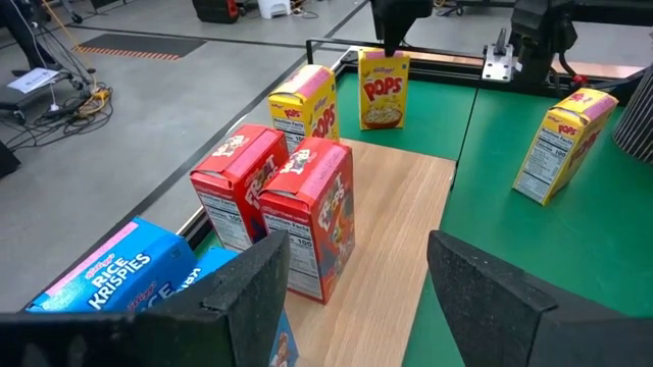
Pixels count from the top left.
- remaining stroke from the fingertips to the blue cartons located at 111,280: 1.9 inches
- the blue cartons located at 111,280 lateral position vs fingertips: 5.0 inches left
